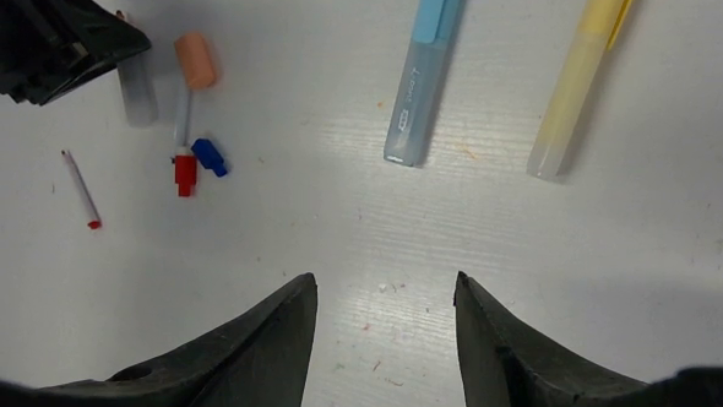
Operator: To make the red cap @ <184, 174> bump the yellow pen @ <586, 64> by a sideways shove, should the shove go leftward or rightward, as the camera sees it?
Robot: rightward
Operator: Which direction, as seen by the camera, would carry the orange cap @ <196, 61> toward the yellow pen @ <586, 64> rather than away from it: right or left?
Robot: right
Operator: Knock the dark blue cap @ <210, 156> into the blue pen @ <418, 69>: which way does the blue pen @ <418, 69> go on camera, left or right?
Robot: right
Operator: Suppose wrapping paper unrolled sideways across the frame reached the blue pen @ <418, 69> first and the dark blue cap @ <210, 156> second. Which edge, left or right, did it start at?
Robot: right
